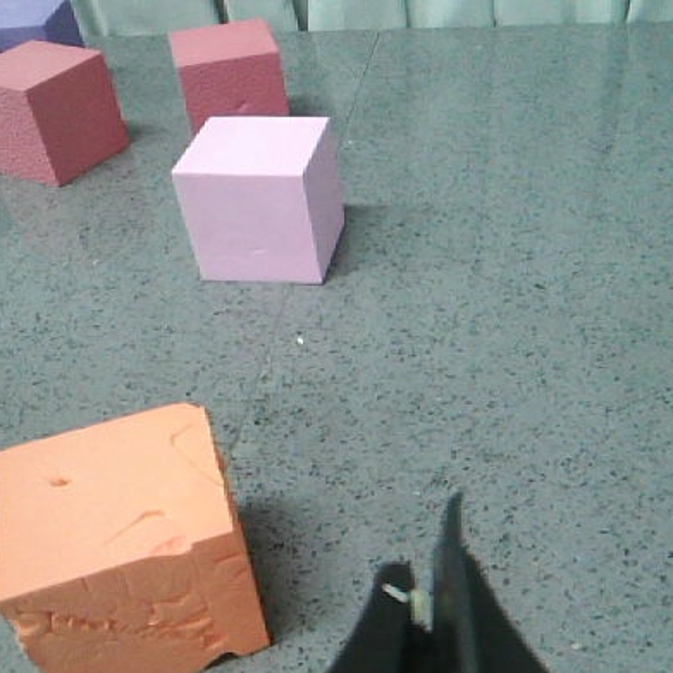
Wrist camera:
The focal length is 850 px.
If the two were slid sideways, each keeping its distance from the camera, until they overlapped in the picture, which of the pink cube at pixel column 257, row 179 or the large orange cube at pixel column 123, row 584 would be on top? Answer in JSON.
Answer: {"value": "the large orange cube"}
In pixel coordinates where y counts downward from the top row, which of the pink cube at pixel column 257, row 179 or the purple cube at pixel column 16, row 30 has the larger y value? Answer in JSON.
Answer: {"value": "the pink cube"}
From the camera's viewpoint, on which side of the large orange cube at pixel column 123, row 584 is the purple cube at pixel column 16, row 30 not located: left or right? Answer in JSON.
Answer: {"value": "right"}
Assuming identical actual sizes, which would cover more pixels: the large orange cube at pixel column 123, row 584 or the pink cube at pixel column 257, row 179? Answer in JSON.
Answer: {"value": "the large orange cube"}
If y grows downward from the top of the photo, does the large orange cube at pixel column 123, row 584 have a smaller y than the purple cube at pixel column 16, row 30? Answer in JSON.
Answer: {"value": "no"}
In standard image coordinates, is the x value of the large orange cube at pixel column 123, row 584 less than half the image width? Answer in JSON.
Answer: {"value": "yes"}
